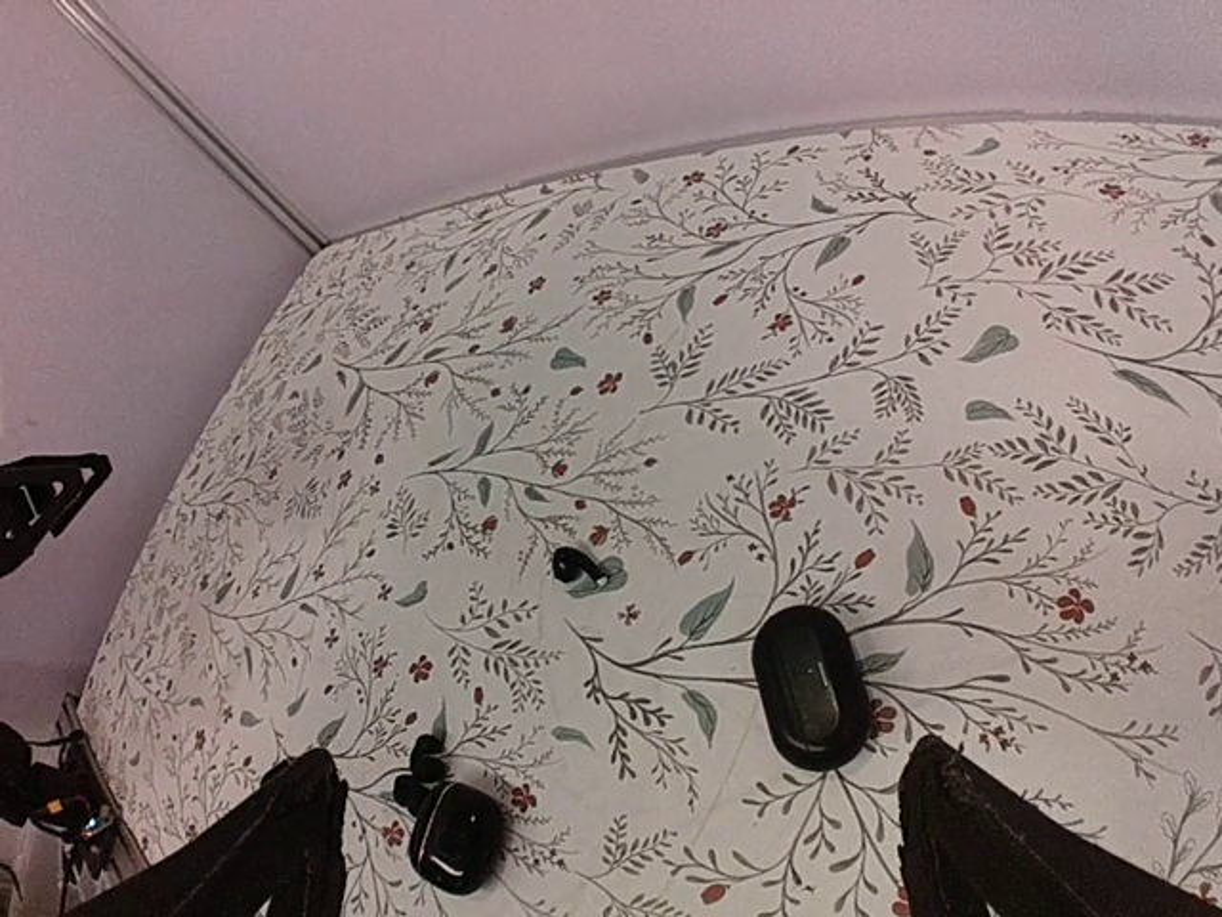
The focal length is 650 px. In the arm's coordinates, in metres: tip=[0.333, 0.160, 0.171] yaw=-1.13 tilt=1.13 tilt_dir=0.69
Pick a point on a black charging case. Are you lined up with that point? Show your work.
Black charging case: pixel (804, 660)
Where the gripper would land if lowered straight down: (823, 817)
Error right in the image ≈ 0.004 m
Error up in the image ≈ 0.059 m
Image right, in the arm's axes = (cos(yaw), sin(yaw)) = (cos(-1.13), sin(-1.13)) = (0.427, -0.904)
Image up, in the arm's axes = (-sin(yaw), cos(yaw)) = (0.904, 0.427)
Move = error right × image right + error up × image up = 0.004 × (0.427, -0.904) + 0.059 × (0.904, 0.427) = (0.055, 0.022) m
New position = tip + move = (0.333, 0.160) + (0.055, 0.022) = (0.388, 0.182) m
Length of the move = √(0.055² + 0.022²) = 0.059 m
Lined up (within 0.02 m)? 0.059 ≥ 0.02, so no
